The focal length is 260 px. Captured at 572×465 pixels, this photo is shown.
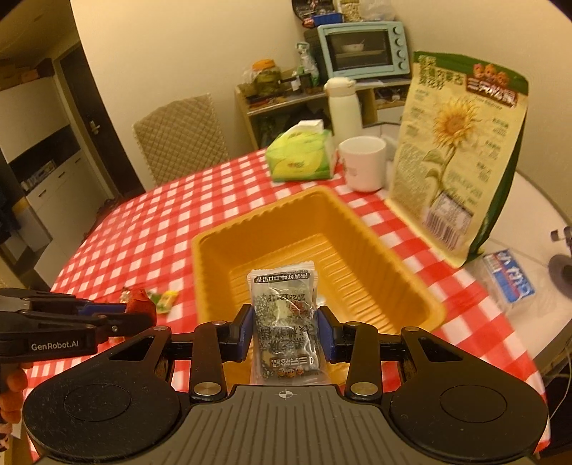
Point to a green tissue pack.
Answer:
(304, 157)

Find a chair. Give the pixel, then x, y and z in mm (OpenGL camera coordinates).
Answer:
(182, 136), at (-515, 555, -1189)

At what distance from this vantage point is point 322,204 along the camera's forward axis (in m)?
0.40

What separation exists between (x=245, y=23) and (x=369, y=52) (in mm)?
662

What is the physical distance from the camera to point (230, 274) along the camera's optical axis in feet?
1.30

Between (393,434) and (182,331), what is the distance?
13.74 inches

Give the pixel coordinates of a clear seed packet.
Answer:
(284, 315)

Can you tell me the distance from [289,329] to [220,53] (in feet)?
4.88

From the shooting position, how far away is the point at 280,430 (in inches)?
1.74

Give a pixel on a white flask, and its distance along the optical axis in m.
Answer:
[343, 104], 0.521 m

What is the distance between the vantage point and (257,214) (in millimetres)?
386

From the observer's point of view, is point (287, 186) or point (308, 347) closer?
point (308, 347)

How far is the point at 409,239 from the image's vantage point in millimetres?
362

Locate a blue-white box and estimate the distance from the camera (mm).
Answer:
[508, 279], 234 mm

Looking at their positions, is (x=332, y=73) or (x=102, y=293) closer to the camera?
(x=102, y=293)

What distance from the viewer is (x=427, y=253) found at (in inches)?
13.11

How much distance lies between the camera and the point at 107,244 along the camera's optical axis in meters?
0.59

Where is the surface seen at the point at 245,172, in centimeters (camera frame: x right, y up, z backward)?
(-10.5, 19.5, -67.0)

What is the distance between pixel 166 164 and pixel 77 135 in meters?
2.30

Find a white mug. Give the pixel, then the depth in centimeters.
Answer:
[363,163], 42.8 centimeters

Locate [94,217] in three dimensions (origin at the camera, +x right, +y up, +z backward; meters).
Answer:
(-2.200, 0.343, -2.502)

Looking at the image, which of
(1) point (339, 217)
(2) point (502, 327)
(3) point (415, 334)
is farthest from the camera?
(1) point (339, 217)

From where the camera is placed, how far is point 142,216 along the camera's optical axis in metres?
0.64
